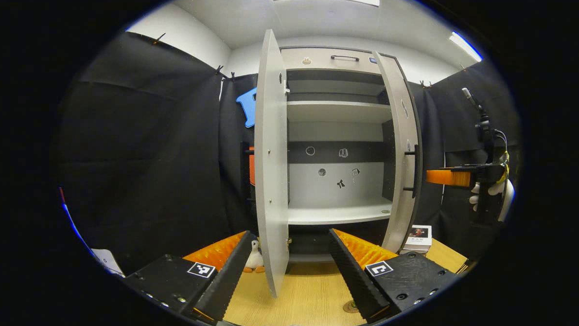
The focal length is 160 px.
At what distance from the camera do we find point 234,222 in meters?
1.131

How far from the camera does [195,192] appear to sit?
0.839 meters

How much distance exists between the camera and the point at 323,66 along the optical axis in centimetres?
46.6

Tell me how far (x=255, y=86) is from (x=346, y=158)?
0.939 meters

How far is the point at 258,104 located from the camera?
0.797 ft

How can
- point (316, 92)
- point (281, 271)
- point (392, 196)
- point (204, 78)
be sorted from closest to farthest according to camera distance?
point (281, 271), point (392, 196), point (316, 92), point (204, 78)

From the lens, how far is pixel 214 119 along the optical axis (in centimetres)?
100.5

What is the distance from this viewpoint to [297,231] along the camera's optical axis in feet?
2.354

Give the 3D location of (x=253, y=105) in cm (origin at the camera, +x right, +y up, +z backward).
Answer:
(-27.9, 49.7, -109.5)

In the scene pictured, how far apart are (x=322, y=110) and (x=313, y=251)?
64.4cm

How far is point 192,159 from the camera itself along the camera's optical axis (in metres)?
0.831

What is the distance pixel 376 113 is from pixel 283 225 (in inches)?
23.33

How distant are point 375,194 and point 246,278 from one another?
0.790 meters

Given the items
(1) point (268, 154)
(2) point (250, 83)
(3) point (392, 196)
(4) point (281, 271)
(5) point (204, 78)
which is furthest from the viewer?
(2) point (250, 83)

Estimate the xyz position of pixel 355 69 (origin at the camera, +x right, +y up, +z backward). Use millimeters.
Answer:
(250, 402, -448)

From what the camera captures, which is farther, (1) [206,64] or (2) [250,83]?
(2) [250,83]

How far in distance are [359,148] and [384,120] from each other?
0.212 metres

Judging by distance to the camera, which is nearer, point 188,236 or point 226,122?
point 188,236

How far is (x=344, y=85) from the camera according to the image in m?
0.598

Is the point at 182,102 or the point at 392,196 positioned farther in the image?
the point at 182,102

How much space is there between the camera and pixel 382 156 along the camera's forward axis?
2.303ft

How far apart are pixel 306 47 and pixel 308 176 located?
67.2cm

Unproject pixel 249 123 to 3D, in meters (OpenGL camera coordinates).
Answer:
(-0.300, 0.339, -1.109)
